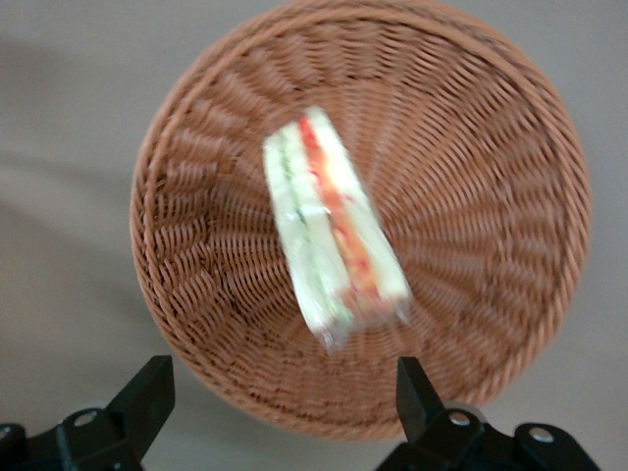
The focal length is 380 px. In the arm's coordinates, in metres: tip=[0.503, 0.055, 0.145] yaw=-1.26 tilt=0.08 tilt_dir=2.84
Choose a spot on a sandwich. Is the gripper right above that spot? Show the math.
Sandwich: pixel (331, 226)
Spot straight below the gripper: (308, 264)
Gap right in the picture: about 0.019 m
Gap up in the picture: about 0.052 m
Picture right, in the arm's axes = (cos(yaw), sin(yaw)) = (cos(-1.26), sin(-1.26)) = (0.306, -0.952)
Picture up, in the arm's axes = (-sin(yaw), cos(yaw)) = (0.952, 0.306)
Move = gap right * picture right + gap up * picture up = 0.019 * (0.306, -0.952) + 0.052 * (0.952, 0.306) = (0.055, -0.002) m
Target = tip + move = (0.503, 0.055) + (0.055, -0.002) = (0.558, 0.053) m
Distance to move = sqrt(0.055^2 + (-0.002)^2) = 0.055 m
Lined up (within 0.02 m)? 0.055 >= 0.02, so no
